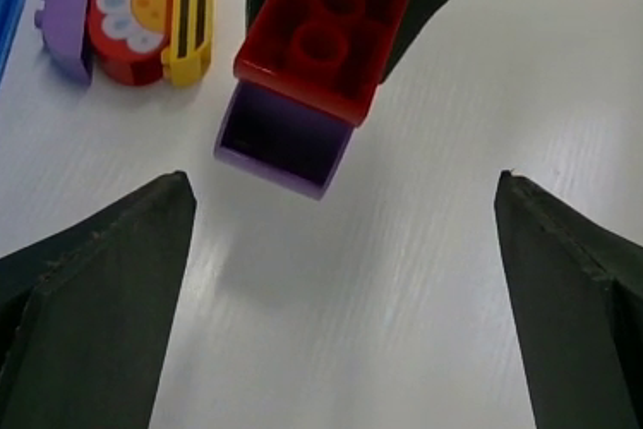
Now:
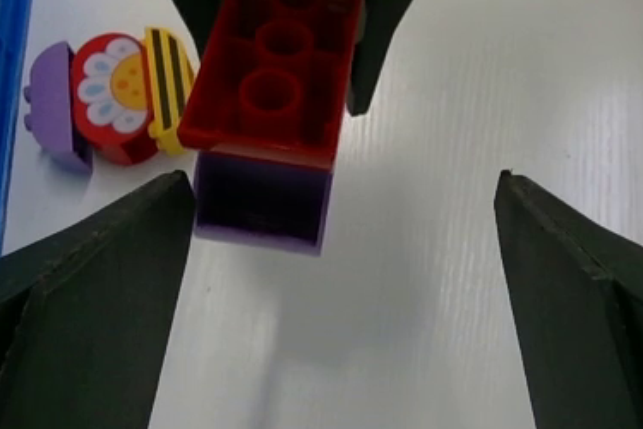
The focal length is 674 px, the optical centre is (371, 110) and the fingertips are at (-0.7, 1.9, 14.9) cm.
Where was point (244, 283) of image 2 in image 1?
[216, 208]
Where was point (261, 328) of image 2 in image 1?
[215, 253]
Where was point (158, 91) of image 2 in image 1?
[179, 18]
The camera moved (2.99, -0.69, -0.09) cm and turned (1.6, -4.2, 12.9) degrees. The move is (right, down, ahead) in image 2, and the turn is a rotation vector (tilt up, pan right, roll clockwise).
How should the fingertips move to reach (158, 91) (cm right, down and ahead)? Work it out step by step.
In image 1: (179, 18)
Lens distortion: small
Corrected for the turn = (179, 18) rotated by (-1.6, 4.2, -12.9) degrees = (218, 77)
Disparity in x = 218 - 158 = 60 px
Pixels from centre = 218 - 371 = -153 px
Depth = (focal length · move right - pixels from centre · move ahead) / disparity = (674 · 2.99 - (-153) · (-0.09)) / 60 = (2015.26 - 13.77) / 60 = 2001.49 / 60 = 33.4 cm
Right of the camera = (x - centre x) · depth / focal length = (158 - 371) · 33.4 / 674 = -10.6 cm
Down from the camera = (y - centre y) · depth / focal length = (91 - 110) · 33.4 / 674 = -0.9 cm
From the fingertips = (right, down, depth) - fingertips = (-10.6, -0.9, 33.4) - (-0.7, 1.9, 14.9) = (-9.9, -2.8, 18.5) cm
Between the fingers? no
